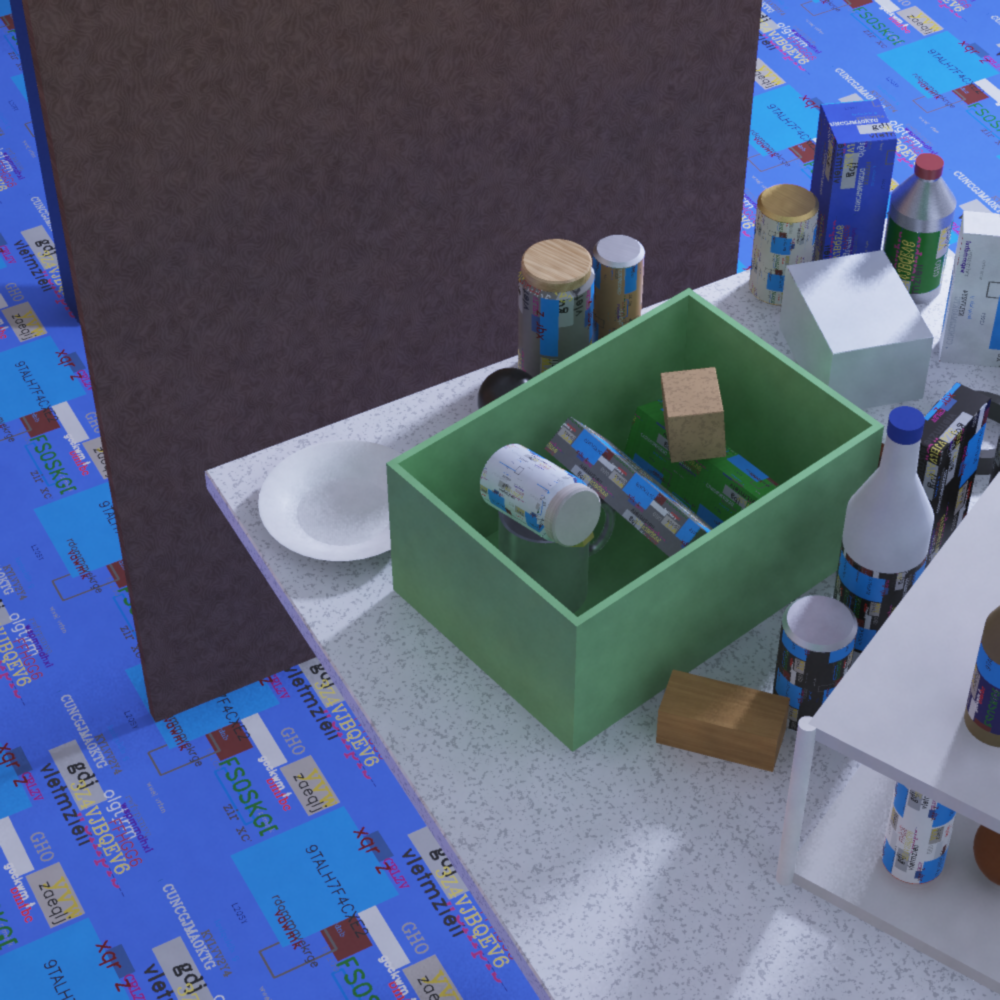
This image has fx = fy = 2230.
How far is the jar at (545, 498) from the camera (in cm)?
206.9
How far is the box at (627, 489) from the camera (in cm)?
204.4
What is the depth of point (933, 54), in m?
4.083
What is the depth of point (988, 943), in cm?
184.7
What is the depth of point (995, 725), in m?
1.728
